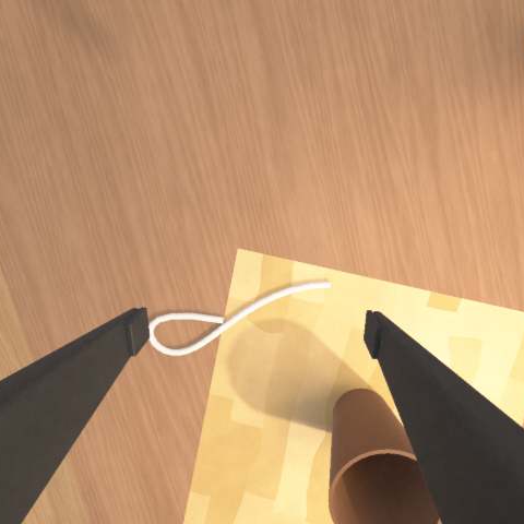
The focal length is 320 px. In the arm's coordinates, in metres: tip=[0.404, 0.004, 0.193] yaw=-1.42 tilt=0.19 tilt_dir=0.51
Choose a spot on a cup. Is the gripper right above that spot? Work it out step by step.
Cup: pixel (376, 476)
Spot straight below the gripper: (284, 264)
Gap right in the picture ≈ 0.092 m
Gap up in the picture ≈ -0.190 m
Picture right, in the arm's axes = (cos(yaw), sin(yaw)) = (cos(-1.42), sin(-1.42)) = (0.150, -0.989)
Picture up, in the arm's axes = (-sin(yaw), cos(yaw)) = (0.989, 0.150)
Move = gap right · picture right + gap up · picture up = 0.092 · (0.150, -0.989) + (-0.190) · (0.989, 0.150) = (-0.174, -0.119) m
Goal = tip + move = (0.404, 0.004) + (-0.174, -0.119) = (0.230, -0.115) m
Distance to move = √((-0.174)² + (-0.119)²) = 0.211 m
Lined up (within 0.02 m)? 0.211 ≥ 0.02, so no
